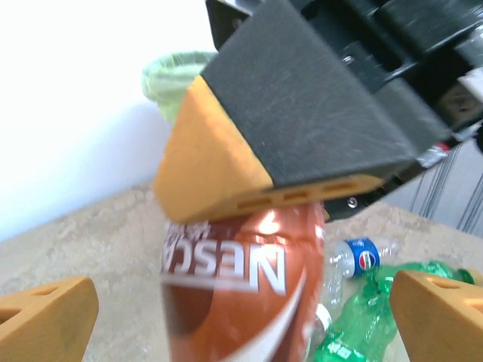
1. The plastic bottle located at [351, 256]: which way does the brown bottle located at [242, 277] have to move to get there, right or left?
Right
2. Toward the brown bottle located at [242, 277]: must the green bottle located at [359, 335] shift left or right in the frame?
Left
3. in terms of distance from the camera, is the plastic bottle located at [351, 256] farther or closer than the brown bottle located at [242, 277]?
Farther
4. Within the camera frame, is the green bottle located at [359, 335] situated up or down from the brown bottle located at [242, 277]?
Down
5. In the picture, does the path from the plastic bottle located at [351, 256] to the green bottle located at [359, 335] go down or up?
Down
